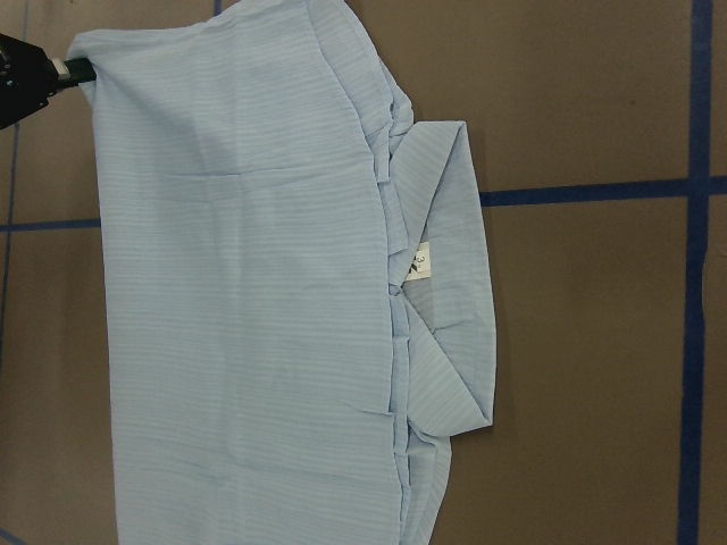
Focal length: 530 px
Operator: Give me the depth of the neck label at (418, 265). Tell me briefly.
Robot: Approximately 37 centimeters.
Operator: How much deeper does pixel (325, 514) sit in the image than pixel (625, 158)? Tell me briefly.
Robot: by 9 centimeters
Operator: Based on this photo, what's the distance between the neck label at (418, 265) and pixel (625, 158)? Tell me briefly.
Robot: About 14 centimeters apart.
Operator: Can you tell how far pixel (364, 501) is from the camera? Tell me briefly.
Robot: Roughly 38 centimeters from the viewpoint.
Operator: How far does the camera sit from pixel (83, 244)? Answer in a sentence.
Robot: Pixel (83, 244) sits about 60 centimeters away.
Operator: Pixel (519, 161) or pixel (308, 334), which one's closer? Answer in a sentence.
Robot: The nearer one is pixel (519, 161).
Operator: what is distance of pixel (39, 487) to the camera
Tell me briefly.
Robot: About 62 centimeters.
